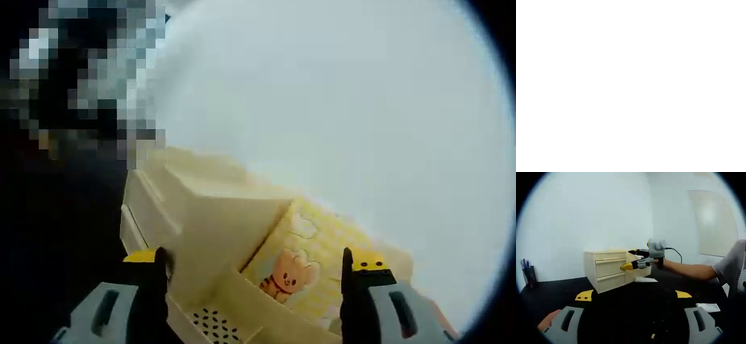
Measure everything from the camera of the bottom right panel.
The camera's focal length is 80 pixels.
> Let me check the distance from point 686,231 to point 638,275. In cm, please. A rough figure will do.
66 cm
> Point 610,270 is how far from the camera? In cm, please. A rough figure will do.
27 cm
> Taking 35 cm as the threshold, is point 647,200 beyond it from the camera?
Yes
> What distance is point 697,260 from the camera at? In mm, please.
545 mm
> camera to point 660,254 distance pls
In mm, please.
287 mm
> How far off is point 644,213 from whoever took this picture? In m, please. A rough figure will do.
0.72 m
